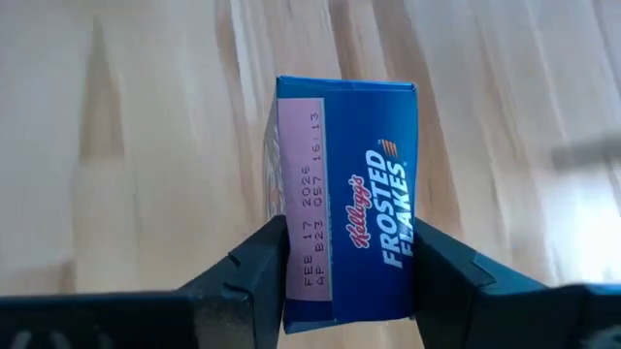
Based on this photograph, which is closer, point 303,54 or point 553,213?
point 303,54

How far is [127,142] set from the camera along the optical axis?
23.9 cm

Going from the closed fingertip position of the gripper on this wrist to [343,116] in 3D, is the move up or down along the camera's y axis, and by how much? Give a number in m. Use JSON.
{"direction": "up", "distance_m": 0.034}

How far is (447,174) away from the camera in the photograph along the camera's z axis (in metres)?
0.287

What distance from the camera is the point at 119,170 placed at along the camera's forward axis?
0.235m

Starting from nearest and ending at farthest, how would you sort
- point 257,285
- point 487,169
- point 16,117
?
point 257,285
point 16,117
point 487,169

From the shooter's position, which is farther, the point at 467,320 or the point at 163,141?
the point at 163,141

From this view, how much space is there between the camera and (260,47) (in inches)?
10.68

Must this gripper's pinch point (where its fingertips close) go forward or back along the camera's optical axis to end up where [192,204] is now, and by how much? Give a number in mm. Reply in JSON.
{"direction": "forward", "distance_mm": 132}

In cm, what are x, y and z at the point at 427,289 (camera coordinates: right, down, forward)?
(2.9, 3.0, 8.2)

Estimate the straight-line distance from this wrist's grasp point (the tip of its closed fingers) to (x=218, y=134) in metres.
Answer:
0.177

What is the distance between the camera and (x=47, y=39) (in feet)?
0.785

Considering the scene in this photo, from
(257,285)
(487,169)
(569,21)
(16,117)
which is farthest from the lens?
(569,21)

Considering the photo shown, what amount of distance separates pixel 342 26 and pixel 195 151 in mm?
173

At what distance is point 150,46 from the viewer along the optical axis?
0.254 meters

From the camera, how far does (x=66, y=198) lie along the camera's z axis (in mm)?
225

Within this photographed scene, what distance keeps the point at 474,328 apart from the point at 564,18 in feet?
1.383

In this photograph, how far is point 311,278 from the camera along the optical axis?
8.4cm

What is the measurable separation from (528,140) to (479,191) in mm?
79

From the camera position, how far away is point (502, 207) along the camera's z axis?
0.958ft

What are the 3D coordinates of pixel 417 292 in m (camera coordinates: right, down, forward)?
(0.028, 0.033, 0.087)

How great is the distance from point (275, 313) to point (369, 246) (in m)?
0.030

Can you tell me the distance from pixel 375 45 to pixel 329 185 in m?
0.247

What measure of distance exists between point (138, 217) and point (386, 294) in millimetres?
211

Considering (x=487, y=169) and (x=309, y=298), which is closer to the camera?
(x=309, y=298)

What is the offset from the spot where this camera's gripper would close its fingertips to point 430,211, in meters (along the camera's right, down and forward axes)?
(0.090, 0.015, 0.169)

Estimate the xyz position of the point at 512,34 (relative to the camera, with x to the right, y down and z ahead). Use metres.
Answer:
(0.205, -0.146, 0.327)
